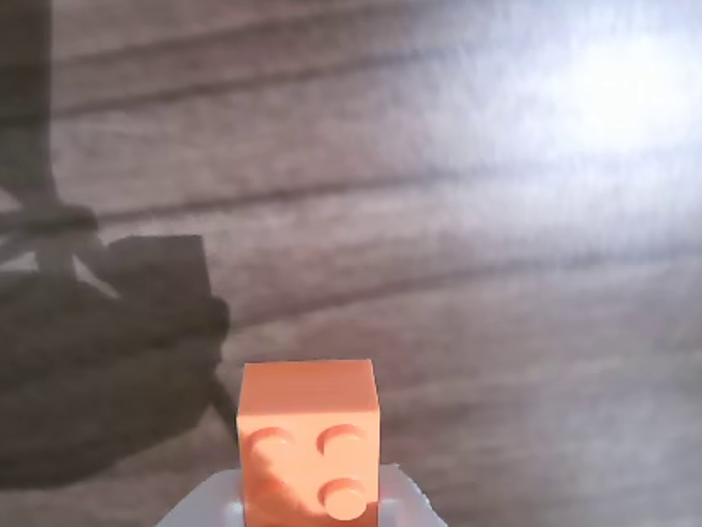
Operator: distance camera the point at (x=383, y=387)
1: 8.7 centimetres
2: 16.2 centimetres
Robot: 2
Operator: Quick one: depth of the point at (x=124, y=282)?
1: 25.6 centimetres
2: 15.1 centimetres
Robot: 2
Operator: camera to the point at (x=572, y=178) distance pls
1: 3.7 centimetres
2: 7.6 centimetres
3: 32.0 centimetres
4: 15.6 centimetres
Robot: 4
